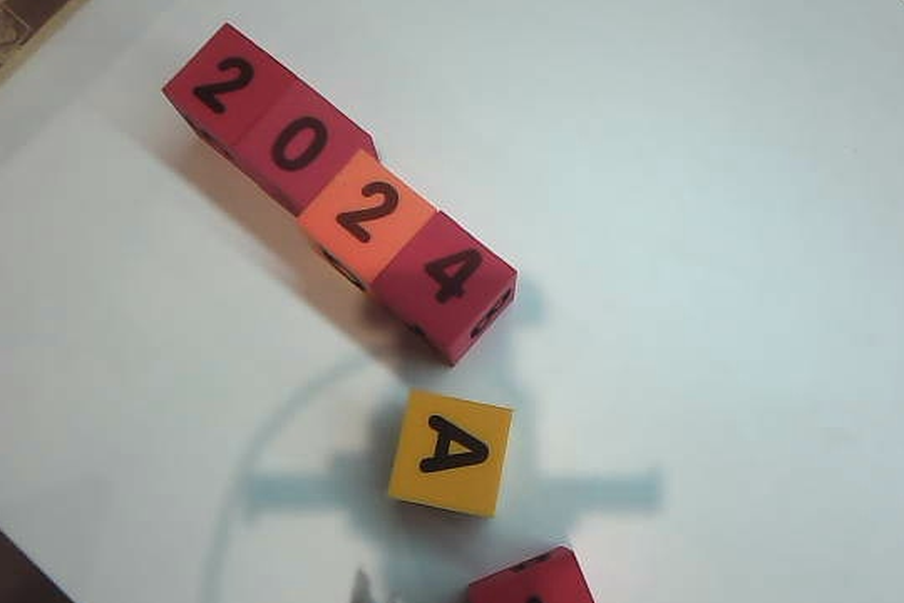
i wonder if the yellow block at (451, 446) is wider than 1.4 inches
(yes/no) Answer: yes
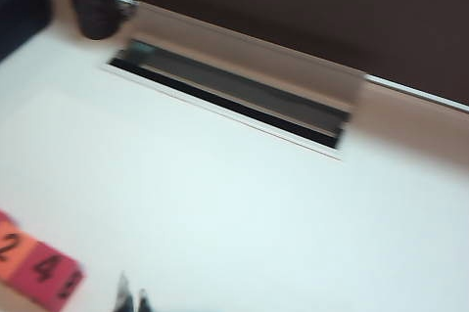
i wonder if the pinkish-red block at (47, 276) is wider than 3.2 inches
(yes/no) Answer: no
